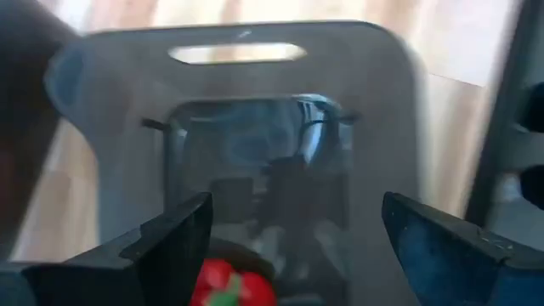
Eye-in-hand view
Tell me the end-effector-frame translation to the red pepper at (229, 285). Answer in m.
Measured from the fingertips in the tool frame, the red pepper at (229, 285) lies 0.036 meters to the left, 0.071 meters down and 0.029 meters forward.
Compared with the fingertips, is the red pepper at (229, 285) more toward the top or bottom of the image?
The red pepper at (229, 285) is closer to the bottom edge than the fingertips.
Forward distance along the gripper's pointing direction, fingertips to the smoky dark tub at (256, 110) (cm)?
Still 8.6 centimeters.
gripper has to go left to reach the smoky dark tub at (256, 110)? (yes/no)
yes
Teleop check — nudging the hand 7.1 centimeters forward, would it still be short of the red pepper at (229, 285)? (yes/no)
no
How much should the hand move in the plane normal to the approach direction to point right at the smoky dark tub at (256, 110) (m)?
Go 0.022 meters to the left and 0.021 meters up.
